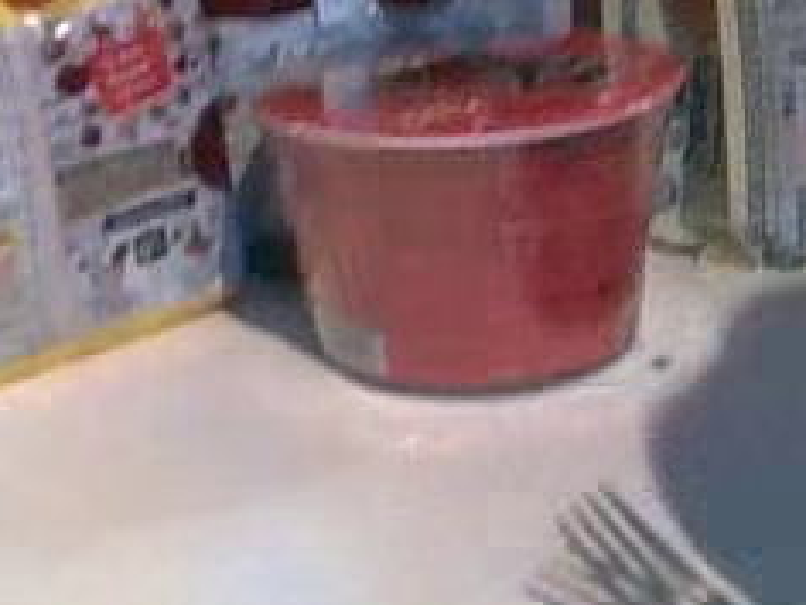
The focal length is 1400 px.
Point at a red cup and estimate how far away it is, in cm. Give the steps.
Pixel: (469, 193)
Edges: (300, 252), (650, 189)
Apparent span = √((650 - 300)² + (252 - 189)²) = 356 px
Real span ≈ 9.9 cm
Distance = focal length · real span / apparent span = 1400 · 9.9 / 356 = 38.9 cm
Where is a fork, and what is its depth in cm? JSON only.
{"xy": [623, 586], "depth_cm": 29.5}
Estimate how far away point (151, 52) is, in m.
0.429
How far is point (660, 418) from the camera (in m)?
0.366
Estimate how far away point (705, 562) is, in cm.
30.2
